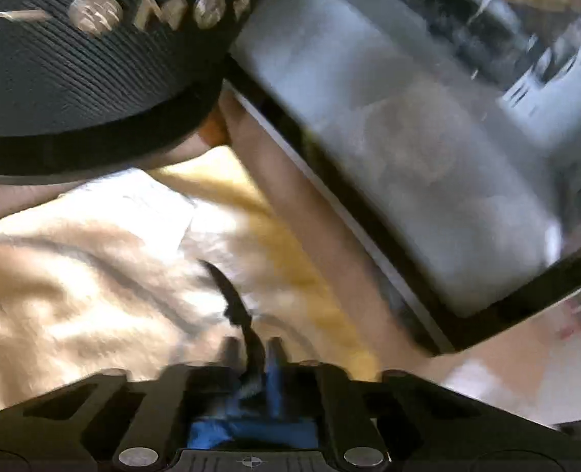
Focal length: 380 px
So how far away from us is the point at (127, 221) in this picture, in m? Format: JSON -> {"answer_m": 0.188}
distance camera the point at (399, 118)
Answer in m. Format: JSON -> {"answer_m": 0.227}
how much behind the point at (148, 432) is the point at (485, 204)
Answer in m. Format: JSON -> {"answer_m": 0.147}
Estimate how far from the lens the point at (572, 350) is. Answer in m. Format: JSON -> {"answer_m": 0.401}
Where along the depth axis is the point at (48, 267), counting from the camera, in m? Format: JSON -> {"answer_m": 0.153}
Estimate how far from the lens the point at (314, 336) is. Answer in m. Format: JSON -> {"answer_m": 0.214}
